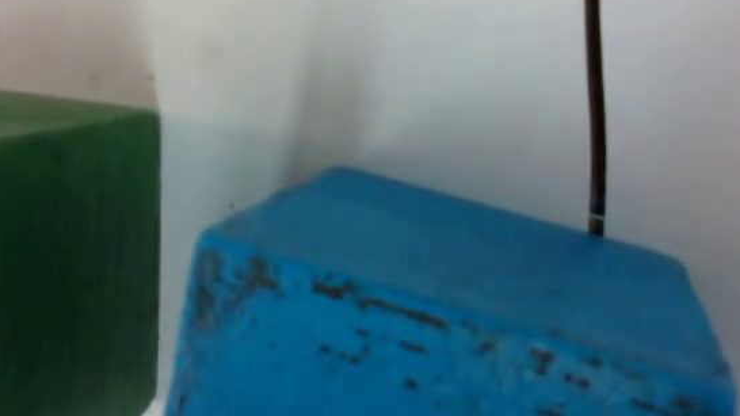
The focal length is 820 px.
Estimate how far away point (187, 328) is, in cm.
8.5
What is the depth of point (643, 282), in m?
0.10
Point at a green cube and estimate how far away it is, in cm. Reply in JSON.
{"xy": [46, 182], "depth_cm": 10.2}
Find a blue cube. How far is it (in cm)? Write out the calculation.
Position in the image: (428, 378)
Edge pixels: (175, 367), (728, 367)
Apparent size = 728 - 175 = 553 px
True size ≈ 5.5 cm
Depth = focal length * true size / apparent size = 820 * 5.5 / 553 = 8.2 cm
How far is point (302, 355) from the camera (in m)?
0.08
